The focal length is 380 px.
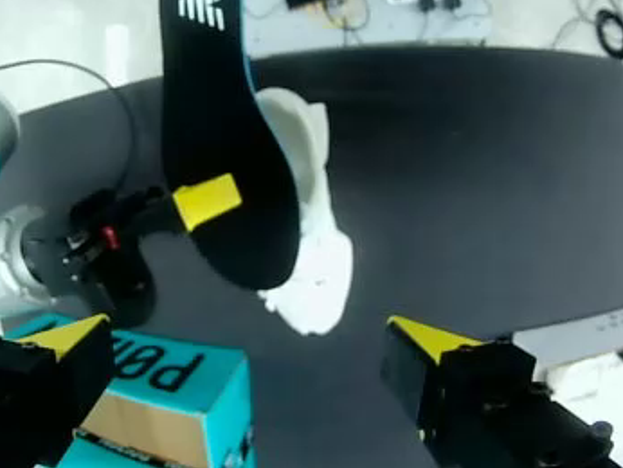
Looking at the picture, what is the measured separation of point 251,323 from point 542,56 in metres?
0.541

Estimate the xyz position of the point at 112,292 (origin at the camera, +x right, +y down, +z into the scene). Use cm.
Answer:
(-14.7, 4.8, 25.7)

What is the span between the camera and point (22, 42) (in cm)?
129.6

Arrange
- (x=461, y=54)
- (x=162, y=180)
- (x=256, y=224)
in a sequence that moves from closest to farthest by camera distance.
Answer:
(x=256, y=224)
(x=461, y=54)
(x=162, y=180)

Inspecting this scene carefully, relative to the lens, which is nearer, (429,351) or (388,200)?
(429,351)

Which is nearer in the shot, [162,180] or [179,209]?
[179,209]

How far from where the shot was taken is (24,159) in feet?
1.752

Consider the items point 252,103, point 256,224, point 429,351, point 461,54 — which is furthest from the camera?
point 461,54

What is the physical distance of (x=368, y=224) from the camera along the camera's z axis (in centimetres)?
47.2

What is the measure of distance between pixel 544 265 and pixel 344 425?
14.45 inches

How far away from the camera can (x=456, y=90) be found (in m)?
0.424

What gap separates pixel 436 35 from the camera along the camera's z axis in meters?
0.992

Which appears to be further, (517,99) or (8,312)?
(517,99)

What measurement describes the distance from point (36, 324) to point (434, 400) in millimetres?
676

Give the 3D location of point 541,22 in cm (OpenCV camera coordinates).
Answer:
(84.3, -68.3, 100.4)

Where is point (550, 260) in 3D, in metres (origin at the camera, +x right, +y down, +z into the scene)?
(0.329, 0.046, 0.449)

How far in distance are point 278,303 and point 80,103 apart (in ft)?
1.433

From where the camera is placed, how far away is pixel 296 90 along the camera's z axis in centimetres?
45.1

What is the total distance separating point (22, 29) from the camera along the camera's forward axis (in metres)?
1.280

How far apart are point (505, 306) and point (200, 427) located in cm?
50.6

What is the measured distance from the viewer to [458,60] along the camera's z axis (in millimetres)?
416

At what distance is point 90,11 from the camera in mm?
1224

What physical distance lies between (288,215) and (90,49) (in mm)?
1548
